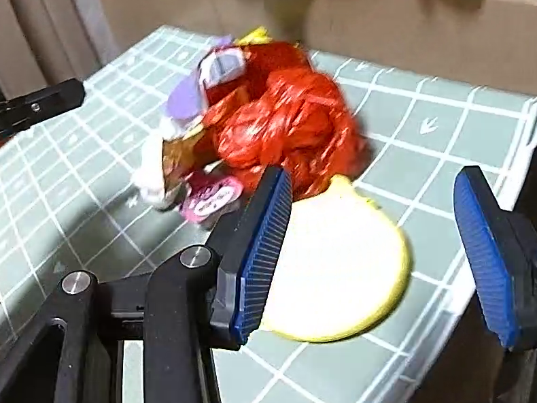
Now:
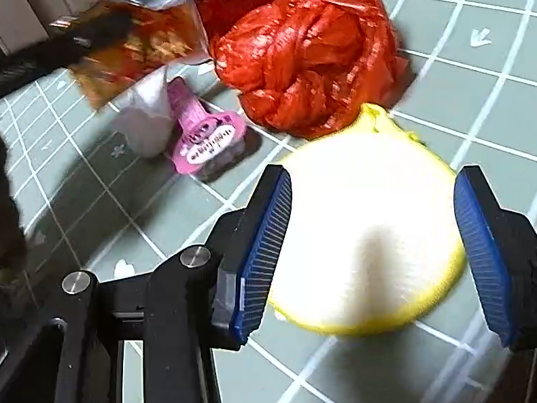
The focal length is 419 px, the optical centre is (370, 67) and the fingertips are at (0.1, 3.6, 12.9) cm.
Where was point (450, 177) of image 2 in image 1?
[396, 233]
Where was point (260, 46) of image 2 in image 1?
[255, 134]
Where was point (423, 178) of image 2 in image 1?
[376, 233]
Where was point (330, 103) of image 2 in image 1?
[309, 175]
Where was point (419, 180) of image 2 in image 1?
[374, 234]
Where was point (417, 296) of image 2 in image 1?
[368, 315]
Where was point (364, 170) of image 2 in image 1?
[333, 225]
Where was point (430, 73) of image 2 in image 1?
[387, 153]
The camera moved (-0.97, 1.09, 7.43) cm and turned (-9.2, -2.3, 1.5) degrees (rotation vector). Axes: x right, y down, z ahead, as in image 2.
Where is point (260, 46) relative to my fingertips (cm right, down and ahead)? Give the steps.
Same point in image 1: (255, 134)
Lens distortion: too large to triangulate
Depth ≈ 22.3 cm
Right of the camera = (x - centre x) · depth / focal length = (260 - 370) · 22.3 / 419 = -5.9 cm
Down from the camera = (y - centre y) · depth / focal length = (46 - 67) · 22.3 / 419 = -1.1 cm
Offset = (right, down, depth) - fingertips = (-5.9, -1.1, 22.3) - (0.1, 3.6, 12.9) = (-6.0, -4.7, 9.4) cm
Between the fingers? no
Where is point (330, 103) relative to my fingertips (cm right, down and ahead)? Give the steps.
Same point in image 1: (309, 175)
Lens distortion: small
Without the rotation = (309, 175) rotated by (9.2, 2.3, -1.5) degrees = (329, 106)
Parallax in y = 106 - 103 = 3 px, too small to triangulate
Depth ≈ 23.6 cm
Right of the camera = (x - centre x) · depth / focal length = (330 - 370) · 23.6 / 419 = -2.3 cm
Down from the camera = (y - centre y) · depth / focal length = (103 - 67) · 23.6 / 419 = 2.0 cm
Offset = (right, down, depth) - fingertips = (-2.3, 2.0, 23.6) - (0.1, 3.6, 12.9) = (-2.4, -1.6, 10.7) cm
Between the fingers? no
